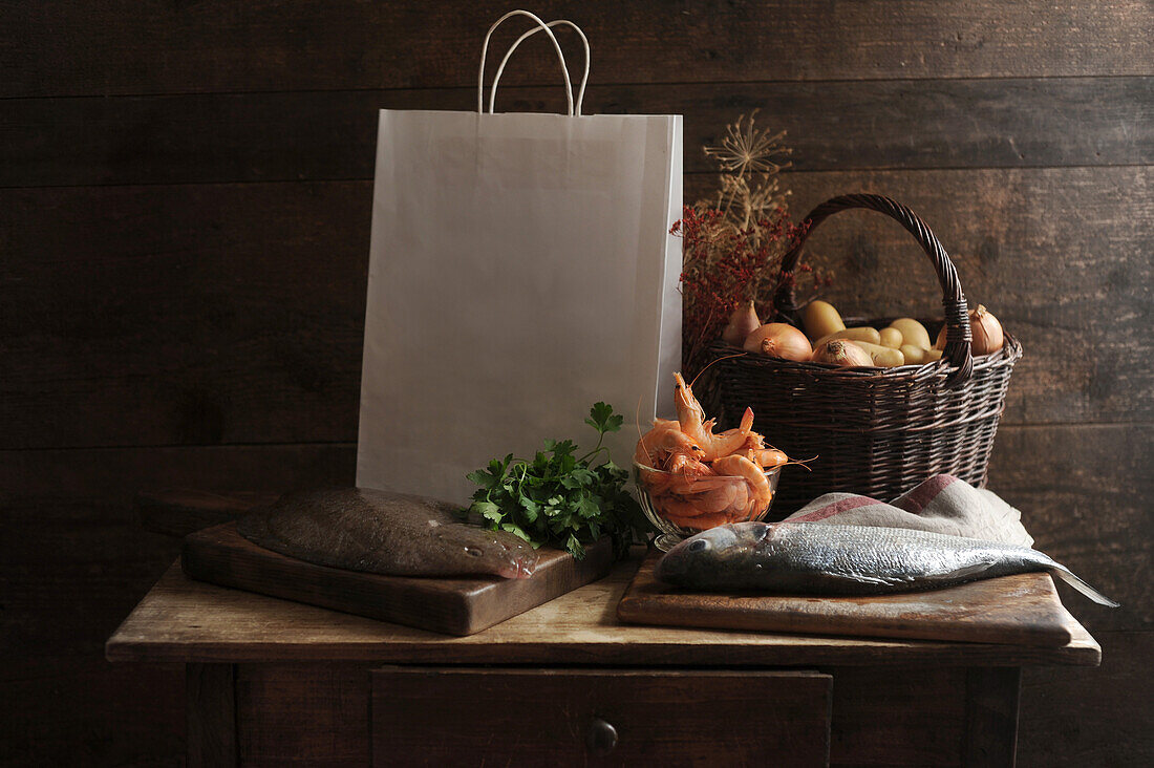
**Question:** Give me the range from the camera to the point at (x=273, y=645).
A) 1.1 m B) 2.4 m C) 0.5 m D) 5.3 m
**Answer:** A) 1.1 m

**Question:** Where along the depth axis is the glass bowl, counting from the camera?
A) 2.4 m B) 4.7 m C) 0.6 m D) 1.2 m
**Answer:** D) 1.2 m

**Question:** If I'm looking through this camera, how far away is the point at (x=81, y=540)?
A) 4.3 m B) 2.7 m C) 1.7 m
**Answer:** C) 1.7 m

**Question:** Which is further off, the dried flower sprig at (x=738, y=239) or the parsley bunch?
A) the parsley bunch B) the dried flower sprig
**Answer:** B) the dried flower sprig

